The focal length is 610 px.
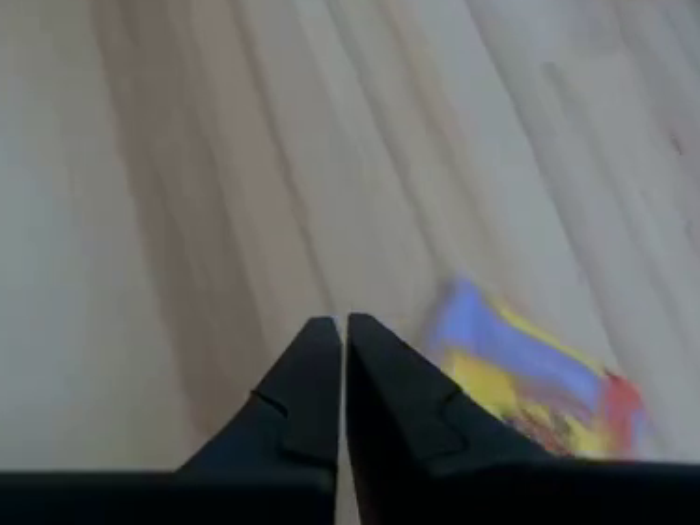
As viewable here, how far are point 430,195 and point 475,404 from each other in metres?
0.144

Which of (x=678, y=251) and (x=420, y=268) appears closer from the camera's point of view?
(x=420, y=268)

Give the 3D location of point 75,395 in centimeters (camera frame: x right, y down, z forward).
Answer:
(-7.5, 3.6, 15.8)

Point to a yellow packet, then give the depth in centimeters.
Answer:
(527, 378), 20.6 centimeters

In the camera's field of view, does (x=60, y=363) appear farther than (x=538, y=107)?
No

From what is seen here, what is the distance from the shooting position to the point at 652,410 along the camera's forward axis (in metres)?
0.219

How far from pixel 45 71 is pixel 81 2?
2.9 centimetres

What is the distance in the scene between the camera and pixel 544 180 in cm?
22.9

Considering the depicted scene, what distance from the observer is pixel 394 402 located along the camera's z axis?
73 millimetres

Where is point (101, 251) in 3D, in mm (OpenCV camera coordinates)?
(-73, -3, 170)

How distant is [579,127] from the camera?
0.793 feet

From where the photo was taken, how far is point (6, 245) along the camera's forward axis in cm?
16.1

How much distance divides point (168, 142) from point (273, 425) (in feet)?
0.457

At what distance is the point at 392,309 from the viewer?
19.6 centimetres

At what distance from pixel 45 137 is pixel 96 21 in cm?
4.5

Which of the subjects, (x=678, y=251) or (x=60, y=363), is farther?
(x=678, y=251)

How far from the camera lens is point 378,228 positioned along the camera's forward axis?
202 millimetres

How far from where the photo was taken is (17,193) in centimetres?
16.5
